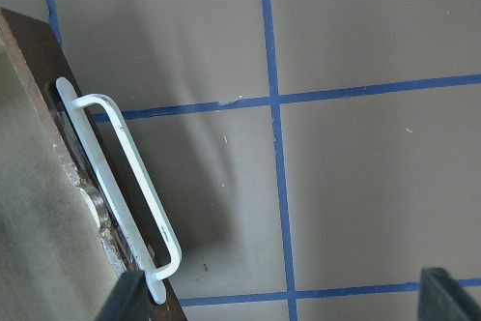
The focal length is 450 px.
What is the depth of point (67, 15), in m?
0.51
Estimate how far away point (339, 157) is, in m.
0.52
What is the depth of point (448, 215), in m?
0.52
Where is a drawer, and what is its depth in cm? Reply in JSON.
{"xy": [33, 248], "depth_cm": 42.2}
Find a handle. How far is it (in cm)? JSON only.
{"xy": [75, 103], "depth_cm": 36.2}
